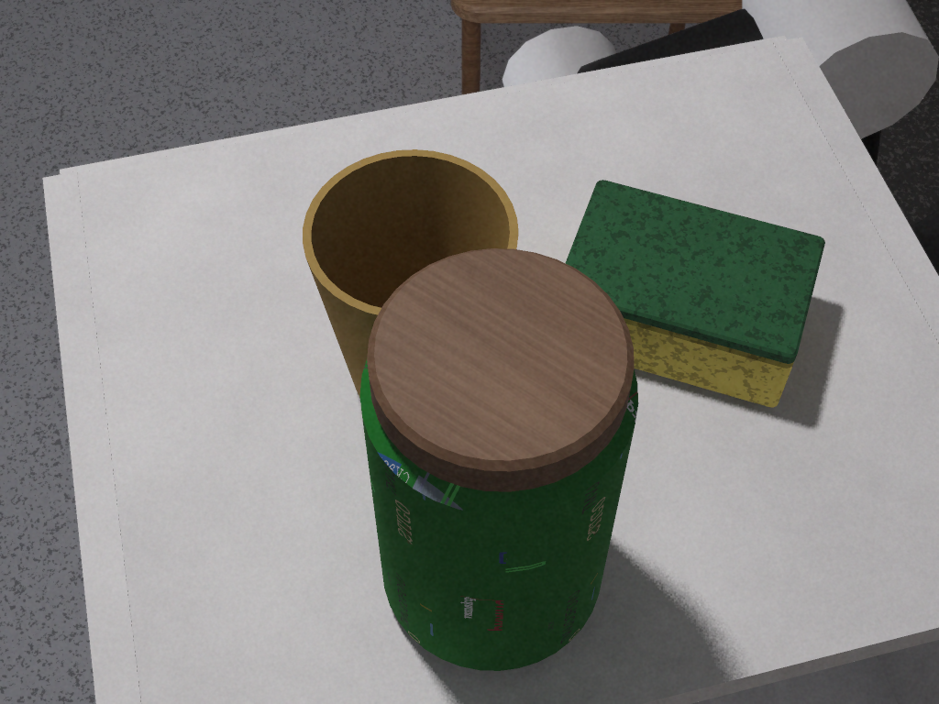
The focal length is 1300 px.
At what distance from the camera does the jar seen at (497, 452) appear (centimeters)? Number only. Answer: 32.7
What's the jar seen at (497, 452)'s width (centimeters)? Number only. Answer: 7.3
